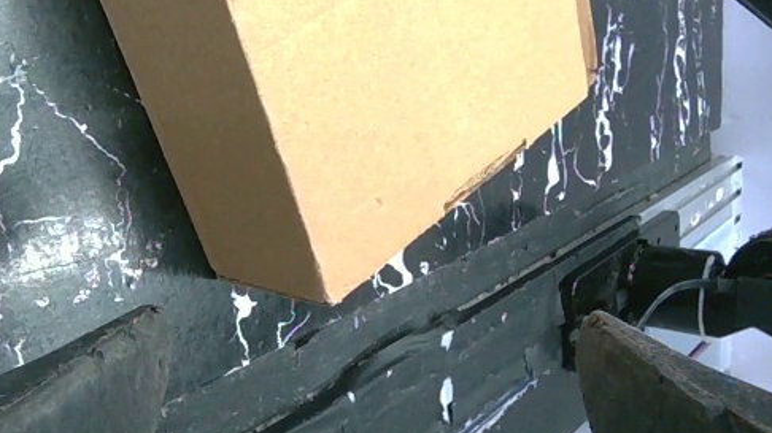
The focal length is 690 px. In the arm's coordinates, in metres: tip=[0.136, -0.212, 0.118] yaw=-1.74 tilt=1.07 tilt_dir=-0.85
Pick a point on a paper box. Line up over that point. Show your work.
Paper box: pixel (356, 48)
Where the gripper would land: (120, 272)
Error right in the picture ~ 0.044 m
Error up in the picture ~ 0.068 m
Picture right, in the arm's axes = (cos(yaw), sin(yaw)) = (cos(-1.74), sin(-1.74)) = (-0.168, -0.986)
Picture up, in the arm's axes = (-sin(yaw), cos(yaw)) = (0.986, -0.168)
Move = error right * picture right + error up * picture up = 0.044 * (-0.168, -0.986) + 0.068 * (0.986, -0.168) = (0.060, -0.055) m
New position = tip + move = (0.136, -0.212) + (0.060, -0.055) = (0.196, -0.267) m
Distance to move = sqrt(0.060**2 + (-0.055)**2) = 0.081 m
Lined up before the move (within 0.02 m)? 0.081 >= 0.02, so no
